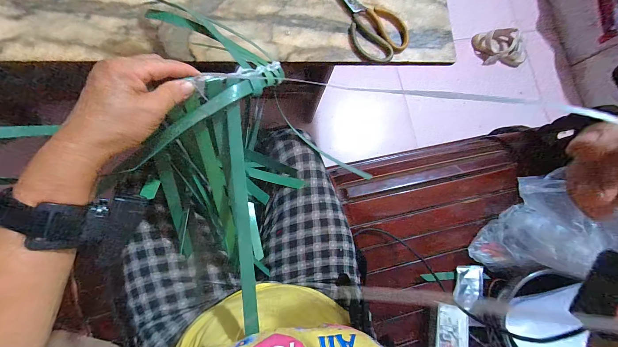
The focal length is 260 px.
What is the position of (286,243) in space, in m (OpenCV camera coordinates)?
(-0.038, 0.118, 0.444)

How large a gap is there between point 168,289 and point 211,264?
68 millimetres

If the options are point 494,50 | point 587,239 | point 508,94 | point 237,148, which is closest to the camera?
point 237,148

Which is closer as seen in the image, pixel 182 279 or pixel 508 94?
pixel 182 279

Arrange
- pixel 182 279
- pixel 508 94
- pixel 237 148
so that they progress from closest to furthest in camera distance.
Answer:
pixel 237 148
pixel 182 279
pixel 508 94

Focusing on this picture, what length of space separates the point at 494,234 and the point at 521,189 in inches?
4.80

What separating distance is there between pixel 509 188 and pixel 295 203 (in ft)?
1.63

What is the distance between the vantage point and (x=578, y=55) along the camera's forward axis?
1.13 m

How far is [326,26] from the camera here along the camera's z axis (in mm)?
479

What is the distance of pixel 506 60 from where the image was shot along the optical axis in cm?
107.5

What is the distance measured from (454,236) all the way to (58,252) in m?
0.66

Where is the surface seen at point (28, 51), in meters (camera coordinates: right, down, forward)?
(-0.435, -0.189, 0.409)

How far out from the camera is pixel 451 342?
50.9 centimetres

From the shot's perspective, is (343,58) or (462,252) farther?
(462,252)

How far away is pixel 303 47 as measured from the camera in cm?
46.6

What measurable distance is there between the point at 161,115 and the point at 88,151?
0.218 ft

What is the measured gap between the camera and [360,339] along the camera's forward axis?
0.26 m

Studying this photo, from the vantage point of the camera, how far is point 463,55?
1.11 metres

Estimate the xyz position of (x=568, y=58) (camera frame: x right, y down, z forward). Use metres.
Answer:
(1.169, -0.517, 1.188)

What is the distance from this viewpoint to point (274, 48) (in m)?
0.46

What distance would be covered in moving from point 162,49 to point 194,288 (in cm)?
39.0

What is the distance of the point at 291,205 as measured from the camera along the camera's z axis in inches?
17.50

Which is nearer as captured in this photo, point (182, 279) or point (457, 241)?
point (182, 279)
